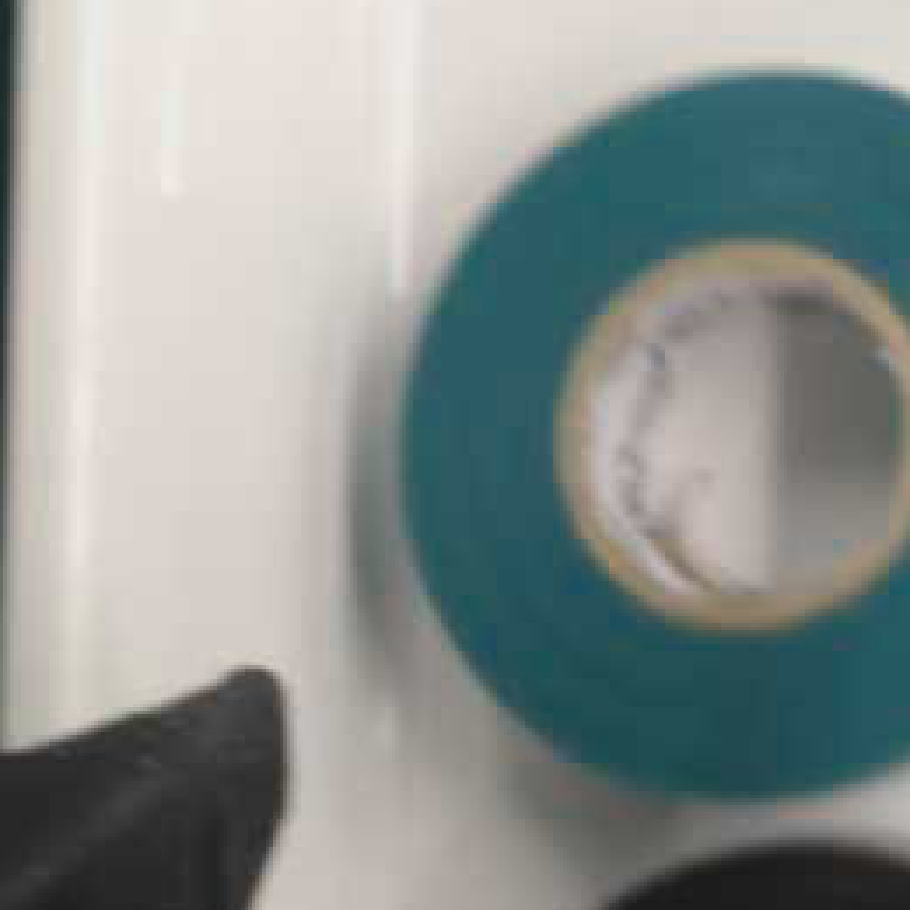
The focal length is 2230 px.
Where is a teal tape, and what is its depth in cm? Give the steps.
Position in the image: (845, 169)
Endpoints: (761, 78), (761, 792)
Span in the image = 792 - 78 = 714 px
Physical span ≈ 6.7 cm
Distance from the camera = focal length * physical span / span in the image = 2230 * 6.7 / 714 = 20.9 cm
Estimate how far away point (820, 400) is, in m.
0.22
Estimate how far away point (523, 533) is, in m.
0.21
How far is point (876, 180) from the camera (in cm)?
20.3
